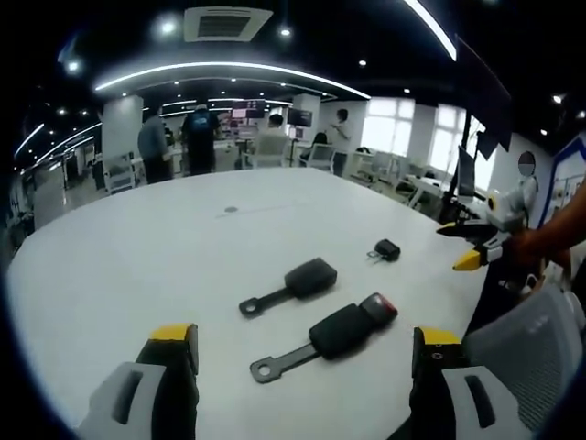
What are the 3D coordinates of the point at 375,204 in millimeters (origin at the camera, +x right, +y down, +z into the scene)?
(298, -125, 741)

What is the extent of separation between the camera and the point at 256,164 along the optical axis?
2.502 m

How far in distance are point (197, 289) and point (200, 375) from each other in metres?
0.146

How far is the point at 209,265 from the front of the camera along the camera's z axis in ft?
1.066

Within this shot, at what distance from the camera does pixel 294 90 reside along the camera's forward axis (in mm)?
4769

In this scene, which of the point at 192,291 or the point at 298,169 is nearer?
the point at 192,291

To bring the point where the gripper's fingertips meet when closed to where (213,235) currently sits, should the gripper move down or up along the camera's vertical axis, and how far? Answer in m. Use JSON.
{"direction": "up", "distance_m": 0.060}

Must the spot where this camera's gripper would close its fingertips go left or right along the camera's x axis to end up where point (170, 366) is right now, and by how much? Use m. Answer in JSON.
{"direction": "left", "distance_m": 0.059}

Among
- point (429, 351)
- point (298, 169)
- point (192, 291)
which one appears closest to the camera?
point (429, 351)

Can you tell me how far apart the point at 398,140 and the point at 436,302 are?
4676mm

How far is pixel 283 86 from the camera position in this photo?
14.691 feet

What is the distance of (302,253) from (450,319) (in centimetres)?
31.8

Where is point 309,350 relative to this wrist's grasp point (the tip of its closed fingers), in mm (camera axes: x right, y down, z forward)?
(5, 77, 87)

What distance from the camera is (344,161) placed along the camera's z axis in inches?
145.25

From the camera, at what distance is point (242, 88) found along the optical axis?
427.8cm

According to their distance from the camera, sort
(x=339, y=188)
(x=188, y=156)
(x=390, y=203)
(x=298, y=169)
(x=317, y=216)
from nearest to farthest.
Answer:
(x=317, y=216) → (x=390, y=203) → (x=339, y=188) → (x=298, y=169) → (x=188, y=156)

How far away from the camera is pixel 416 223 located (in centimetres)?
62.2

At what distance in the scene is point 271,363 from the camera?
182mm

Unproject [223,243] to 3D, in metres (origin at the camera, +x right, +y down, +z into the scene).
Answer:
(-0.168, 0.016, 0.393)

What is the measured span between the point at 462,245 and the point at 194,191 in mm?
1051

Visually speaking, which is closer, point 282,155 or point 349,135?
point 282,155

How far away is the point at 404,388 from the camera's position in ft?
0.507

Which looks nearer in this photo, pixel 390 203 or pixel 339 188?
pixel 390 203

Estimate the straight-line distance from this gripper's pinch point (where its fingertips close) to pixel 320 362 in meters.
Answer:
0.120

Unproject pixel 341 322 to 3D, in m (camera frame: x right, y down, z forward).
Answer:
(0.048, 0.105, 0.217)

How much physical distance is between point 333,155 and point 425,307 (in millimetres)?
3239
